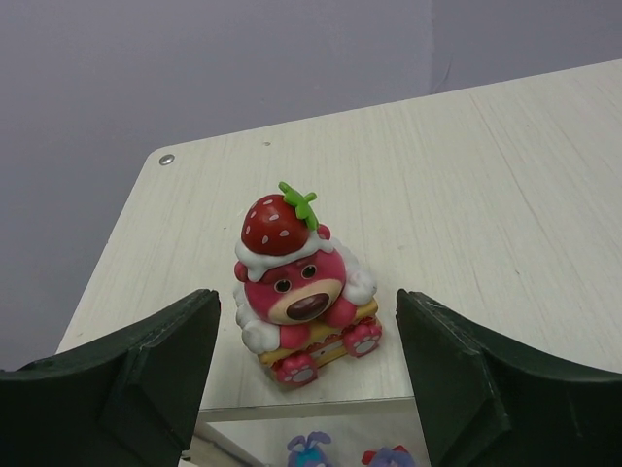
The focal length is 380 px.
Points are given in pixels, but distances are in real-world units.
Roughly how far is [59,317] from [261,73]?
0.35 meters

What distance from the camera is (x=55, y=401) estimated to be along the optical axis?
55mm

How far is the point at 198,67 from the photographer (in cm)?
37.9

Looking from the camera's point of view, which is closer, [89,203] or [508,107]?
[508,107]

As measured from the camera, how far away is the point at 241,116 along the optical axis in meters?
0.44

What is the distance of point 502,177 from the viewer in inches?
7.69

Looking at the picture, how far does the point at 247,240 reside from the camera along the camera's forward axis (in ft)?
0.37

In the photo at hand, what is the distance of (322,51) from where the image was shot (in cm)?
47.0

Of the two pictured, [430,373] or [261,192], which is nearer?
[430,373]

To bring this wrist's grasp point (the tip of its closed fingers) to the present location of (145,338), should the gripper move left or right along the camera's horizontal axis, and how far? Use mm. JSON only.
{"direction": "left", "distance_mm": 36}

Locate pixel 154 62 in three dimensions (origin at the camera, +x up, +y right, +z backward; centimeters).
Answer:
(15.6, -14.3, -35.0)

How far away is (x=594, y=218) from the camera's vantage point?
0.17 meters

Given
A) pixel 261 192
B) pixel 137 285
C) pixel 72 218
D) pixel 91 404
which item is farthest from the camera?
pixel 72 218

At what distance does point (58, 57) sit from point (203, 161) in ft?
0.52

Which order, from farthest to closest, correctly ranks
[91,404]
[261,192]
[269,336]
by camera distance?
1. [261,192]
2. [269,336]
3. [91,404]

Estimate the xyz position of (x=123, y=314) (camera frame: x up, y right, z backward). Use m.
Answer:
(-0.041, -0.093, -0.191)

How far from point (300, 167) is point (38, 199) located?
0.26 m

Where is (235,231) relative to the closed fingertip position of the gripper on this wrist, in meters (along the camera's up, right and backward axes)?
(0.019, -0.038, -0.064)

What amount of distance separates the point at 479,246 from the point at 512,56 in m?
0.47

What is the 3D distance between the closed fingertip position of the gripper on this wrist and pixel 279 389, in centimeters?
4.4

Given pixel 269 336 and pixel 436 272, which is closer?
pixel 269 336

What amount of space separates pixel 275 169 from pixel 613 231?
17.5 cm

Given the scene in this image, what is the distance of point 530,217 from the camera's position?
0.18 metres

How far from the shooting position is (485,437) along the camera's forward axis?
73 millimetres

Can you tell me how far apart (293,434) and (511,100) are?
368 millimetres

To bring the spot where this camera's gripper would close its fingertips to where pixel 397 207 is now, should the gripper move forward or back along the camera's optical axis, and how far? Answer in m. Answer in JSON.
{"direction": "forward", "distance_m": 0.048}

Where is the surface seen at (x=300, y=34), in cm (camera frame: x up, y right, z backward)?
(22.8, -1.0, -43.9)
